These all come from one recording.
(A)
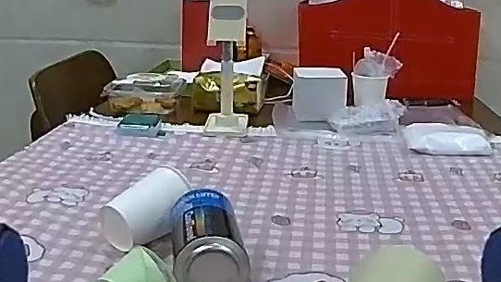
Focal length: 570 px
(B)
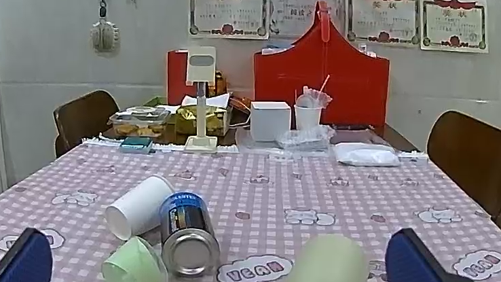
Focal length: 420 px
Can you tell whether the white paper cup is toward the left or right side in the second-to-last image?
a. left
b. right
a
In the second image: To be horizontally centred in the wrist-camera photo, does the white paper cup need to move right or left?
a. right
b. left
a
